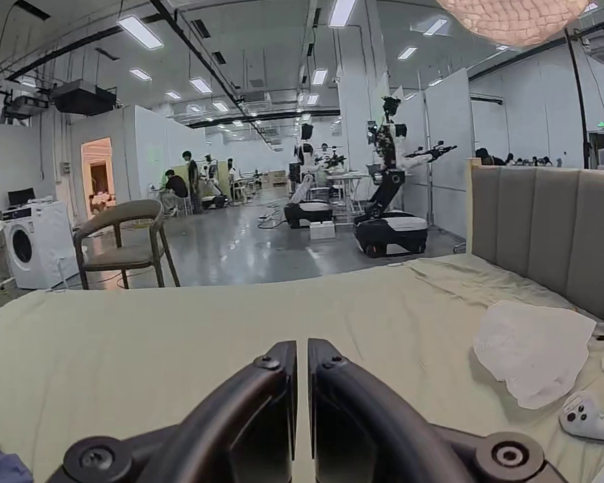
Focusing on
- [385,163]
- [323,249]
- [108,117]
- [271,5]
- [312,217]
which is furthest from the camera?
[108,117]

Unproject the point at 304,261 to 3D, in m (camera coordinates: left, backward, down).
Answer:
(-0.024, -2.750, 0.195)

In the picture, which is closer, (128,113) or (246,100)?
(128,113)

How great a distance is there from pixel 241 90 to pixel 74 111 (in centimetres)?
478.0

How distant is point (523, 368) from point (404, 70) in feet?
28.569

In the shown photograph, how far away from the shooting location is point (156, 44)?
372.1cm

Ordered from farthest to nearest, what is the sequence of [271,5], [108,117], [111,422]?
[108,117] > [271,5] > [111,422]

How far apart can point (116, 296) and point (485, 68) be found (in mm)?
9479

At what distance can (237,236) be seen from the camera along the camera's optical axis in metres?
4.133

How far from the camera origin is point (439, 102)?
2.683m

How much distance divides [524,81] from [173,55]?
31.407 feet

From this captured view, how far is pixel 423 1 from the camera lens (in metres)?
4.780

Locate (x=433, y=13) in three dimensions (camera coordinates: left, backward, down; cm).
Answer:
(-340.5, -519.6, -583.3)

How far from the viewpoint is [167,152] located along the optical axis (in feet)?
22.724

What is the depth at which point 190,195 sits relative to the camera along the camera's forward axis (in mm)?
6429

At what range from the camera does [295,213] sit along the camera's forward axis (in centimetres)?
410.1

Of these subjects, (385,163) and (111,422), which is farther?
(385,163)

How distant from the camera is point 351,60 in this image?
5.330 meters

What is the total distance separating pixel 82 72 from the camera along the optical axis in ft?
15.382

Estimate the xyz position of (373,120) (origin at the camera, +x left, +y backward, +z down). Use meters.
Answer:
(-1.541, -5.572, -2.582)

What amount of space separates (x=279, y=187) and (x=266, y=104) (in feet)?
8.212

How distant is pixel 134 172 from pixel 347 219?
17.633 ft
